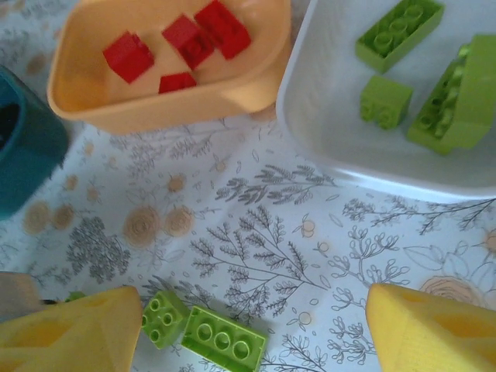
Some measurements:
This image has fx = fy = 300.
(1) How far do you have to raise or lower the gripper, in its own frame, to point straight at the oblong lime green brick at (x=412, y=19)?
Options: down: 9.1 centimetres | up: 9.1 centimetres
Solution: up: 9.1 centimetres
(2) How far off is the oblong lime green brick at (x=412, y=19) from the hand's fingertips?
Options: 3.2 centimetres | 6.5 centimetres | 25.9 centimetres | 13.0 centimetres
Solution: 25.9 centimetres
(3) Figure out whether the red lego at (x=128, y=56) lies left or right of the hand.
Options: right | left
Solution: left
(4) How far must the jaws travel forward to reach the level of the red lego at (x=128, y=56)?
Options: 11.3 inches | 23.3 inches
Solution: 11.3 inches
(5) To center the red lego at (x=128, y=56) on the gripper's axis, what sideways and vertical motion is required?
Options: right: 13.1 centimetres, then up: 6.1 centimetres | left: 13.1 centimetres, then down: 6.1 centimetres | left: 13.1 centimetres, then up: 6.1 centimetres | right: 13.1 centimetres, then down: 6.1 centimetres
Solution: left: 13.1 centimetres, then up: 6.1 centimetres
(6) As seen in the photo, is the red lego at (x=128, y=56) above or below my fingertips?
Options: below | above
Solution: above
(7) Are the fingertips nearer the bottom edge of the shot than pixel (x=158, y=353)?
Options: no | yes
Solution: no
